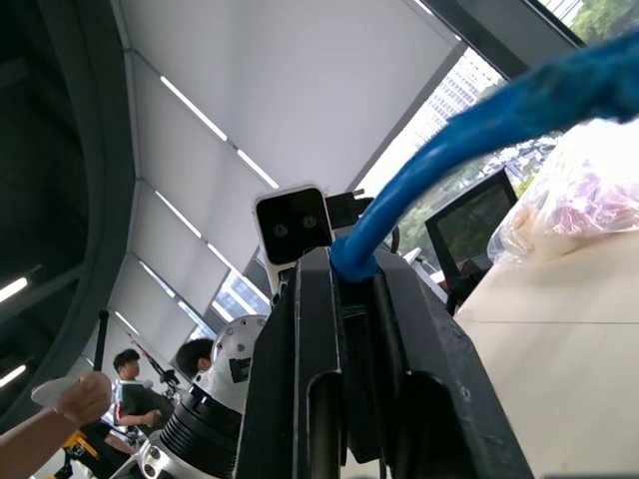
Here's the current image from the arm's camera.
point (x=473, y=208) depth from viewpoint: 55.4 inches
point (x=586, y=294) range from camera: 14.9 inches
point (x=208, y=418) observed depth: 9.6 inches
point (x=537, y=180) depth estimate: 21.4 inches
